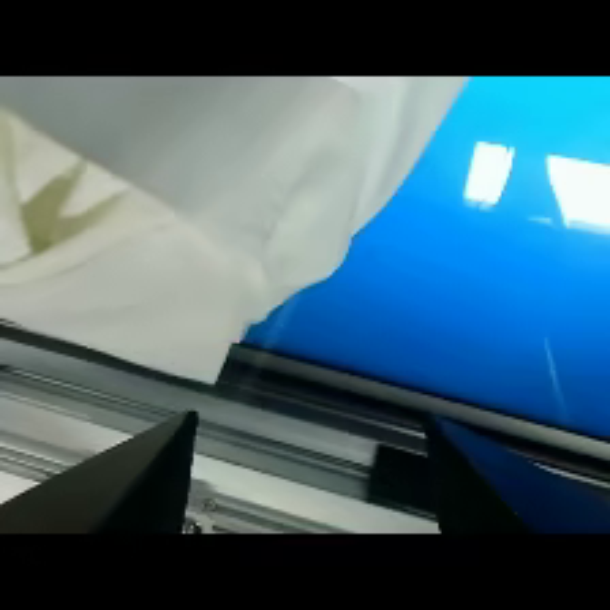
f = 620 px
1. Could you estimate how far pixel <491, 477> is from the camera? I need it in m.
Roughly 0.14 m.
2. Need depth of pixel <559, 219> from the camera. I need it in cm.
Depth: 29 cm.
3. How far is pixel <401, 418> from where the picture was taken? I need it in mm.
It's roughly 374 mm from the lens.
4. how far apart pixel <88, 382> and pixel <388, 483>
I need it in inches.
Looks like 8 in.
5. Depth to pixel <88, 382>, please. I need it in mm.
Maybe 420 mm.
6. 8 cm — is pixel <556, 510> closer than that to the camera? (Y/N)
N.
